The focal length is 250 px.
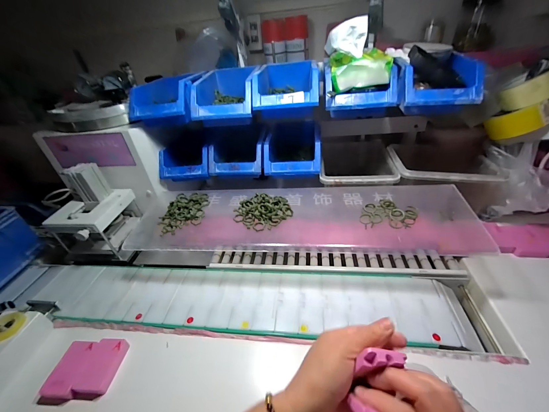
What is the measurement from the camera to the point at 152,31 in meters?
0.75

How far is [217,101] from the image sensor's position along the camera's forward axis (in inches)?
22.58

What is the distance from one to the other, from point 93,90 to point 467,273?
866 mm

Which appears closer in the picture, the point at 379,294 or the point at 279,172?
the point at 379,294

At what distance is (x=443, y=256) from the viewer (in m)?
0.48

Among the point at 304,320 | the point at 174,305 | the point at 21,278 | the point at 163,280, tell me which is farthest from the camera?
the point at 21,278

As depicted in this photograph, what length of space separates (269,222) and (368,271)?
206mm

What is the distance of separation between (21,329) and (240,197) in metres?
0.41

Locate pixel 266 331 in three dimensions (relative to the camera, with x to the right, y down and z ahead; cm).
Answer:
(-1.3, 19.8, 39.1)

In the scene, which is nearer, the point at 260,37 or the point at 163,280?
the point at 163,280

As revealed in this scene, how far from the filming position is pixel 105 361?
0.37 m

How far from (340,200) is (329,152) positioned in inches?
11.36

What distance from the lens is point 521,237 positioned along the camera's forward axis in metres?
0.47

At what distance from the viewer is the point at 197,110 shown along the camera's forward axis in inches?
19.12

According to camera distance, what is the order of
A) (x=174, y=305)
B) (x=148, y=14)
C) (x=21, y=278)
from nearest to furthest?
(x=174, y=305) < (x=21, y=278) < (x=148, y=14)

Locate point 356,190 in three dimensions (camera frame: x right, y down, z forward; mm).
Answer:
(168, -32, 506)

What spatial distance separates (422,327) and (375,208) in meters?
0.20

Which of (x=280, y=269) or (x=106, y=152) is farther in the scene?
(x=106, y=152)

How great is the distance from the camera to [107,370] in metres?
0.36

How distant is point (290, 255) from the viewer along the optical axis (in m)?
0.52

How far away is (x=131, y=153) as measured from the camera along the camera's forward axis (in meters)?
0.54

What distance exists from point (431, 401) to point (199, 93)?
0.55m

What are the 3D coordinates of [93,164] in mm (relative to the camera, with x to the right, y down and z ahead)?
(-397, -91, 544)
